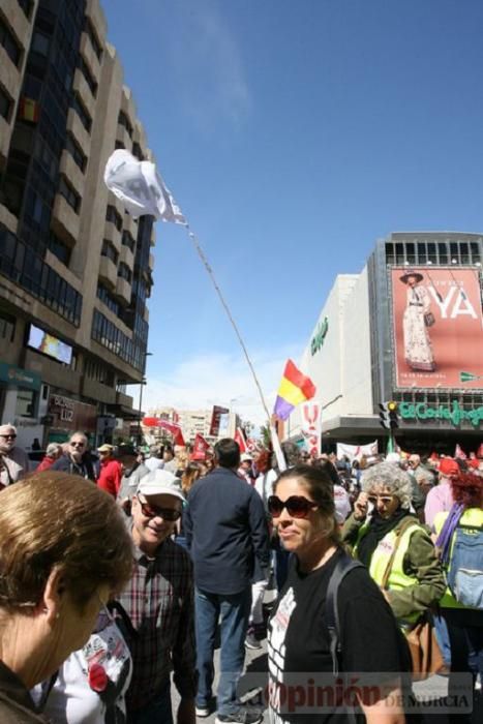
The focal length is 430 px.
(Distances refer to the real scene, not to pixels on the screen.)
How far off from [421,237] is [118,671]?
5482cm

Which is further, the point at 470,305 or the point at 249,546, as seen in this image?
the point at 470,305

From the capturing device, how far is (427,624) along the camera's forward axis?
2.62m

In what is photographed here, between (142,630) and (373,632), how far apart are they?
108cm

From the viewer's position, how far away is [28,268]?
974 inches

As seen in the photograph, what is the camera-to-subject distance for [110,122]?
35344 mm

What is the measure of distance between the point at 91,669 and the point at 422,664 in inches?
86.4

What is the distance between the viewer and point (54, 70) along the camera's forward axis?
2675cm

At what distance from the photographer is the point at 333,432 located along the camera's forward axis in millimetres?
52875

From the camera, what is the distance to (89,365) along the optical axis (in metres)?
38.8

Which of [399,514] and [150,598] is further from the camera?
[399,514]

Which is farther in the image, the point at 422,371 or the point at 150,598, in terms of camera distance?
the point at 422,371

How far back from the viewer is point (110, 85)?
35188 mm

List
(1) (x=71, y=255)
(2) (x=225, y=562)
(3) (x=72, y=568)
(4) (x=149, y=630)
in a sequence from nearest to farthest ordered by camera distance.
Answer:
(3) (x=72, y=568) → (4) (x=149, y=630) → (2) (x=225, y=562) → (1) (x=71, y=255)

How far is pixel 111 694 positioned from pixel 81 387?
36.4 meters

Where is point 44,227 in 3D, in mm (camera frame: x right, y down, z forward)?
(-12263, -8423, 26781)

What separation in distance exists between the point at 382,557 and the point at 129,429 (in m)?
53.7

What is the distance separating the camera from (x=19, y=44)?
74.5 feet

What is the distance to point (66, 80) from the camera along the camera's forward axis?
93.5ft

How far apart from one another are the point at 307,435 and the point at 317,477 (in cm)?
810

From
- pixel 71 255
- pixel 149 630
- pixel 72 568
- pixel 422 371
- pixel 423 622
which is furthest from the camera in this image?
pixel 422 371

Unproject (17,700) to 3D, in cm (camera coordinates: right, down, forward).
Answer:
(-38, 57, 72)

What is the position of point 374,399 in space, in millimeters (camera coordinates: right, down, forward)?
(14796, 4187, 47594)
